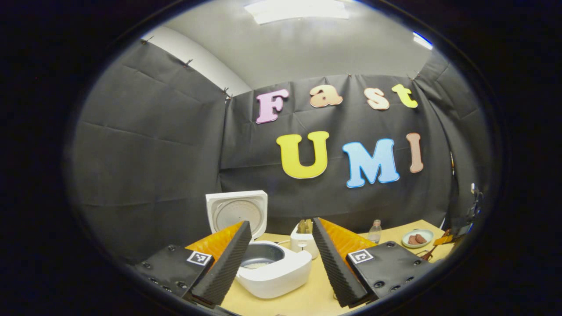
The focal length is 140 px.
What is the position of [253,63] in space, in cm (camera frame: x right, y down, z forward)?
(-53.9, -212.1, 206.6)

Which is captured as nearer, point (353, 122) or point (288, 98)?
point (353, 122)

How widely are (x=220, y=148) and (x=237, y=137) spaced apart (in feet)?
0.69

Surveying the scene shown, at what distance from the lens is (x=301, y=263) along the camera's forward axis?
0.30 meters

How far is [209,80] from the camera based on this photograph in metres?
1.04

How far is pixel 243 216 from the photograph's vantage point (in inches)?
20.40

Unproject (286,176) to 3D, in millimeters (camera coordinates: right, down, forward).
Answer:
(31, 121, 940)

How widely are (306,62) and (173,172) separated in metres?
2.66

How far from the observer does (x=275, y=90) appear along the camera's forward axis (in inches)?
45.62

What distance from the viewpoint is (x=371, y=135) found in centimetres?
76.6

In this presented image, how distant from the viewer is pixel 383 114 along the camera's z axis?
744 mm

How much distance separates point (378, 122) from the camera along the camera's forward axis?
0.75 m

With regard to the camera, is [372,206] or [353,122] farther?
[353,122]

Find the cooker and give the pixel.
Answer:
(274,267)

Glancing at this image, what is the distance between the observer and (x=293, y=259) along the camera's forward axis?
0.32m

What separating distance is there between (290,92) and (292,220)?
1.15 m

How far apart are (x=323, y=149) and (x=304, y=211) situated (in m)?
0.48

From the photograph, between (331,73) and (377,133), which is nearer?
(377,133)
